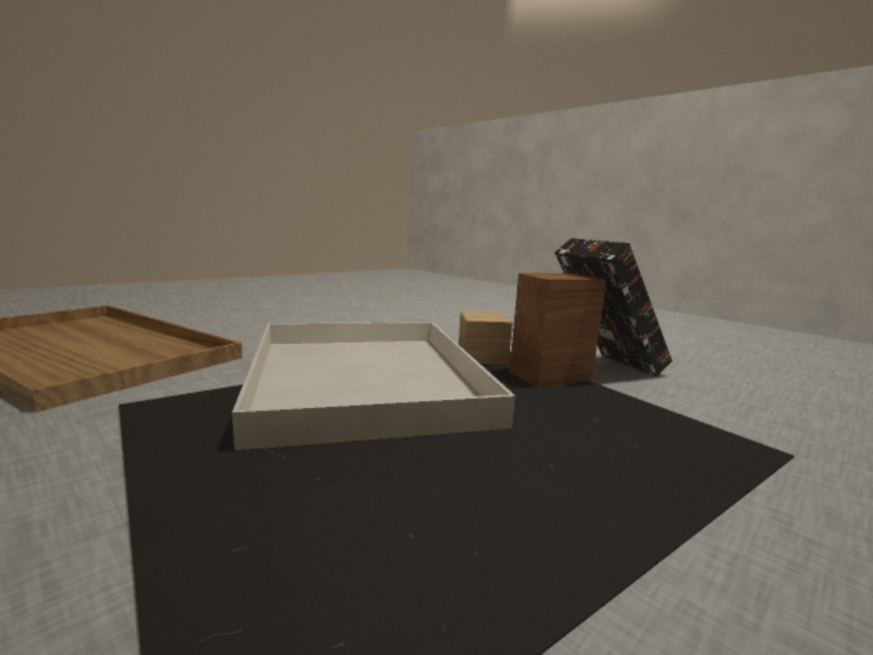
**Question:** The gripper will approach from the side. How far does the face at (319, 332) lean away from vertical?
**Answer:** about 0 deg

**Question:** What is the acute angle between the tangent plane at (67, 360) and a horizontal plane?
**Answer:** about 0 deg

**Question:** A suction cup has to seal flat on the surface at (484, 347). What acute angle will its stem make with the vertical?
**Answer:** about 90 deg

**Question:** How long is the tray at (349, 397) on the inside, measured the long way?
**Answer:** about 0.220 m

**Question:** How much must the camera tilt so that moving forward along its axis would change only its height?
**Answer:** about 77 deg

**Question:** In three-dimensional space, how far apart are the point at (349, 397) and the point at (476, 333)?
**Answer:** about 0.151 m

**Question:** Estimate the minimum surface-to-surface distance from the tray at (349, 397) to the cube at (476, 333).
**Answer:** about 0.011 m

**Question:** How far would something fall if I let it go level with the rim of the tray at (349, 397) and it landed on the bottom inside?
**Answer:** about 0.022 m

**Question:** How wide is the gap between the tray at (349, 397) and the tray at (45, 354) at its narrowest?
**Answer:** about 0.021 m

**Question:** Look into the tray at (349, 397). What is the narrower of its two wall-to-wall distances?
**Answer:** about 0.175 m

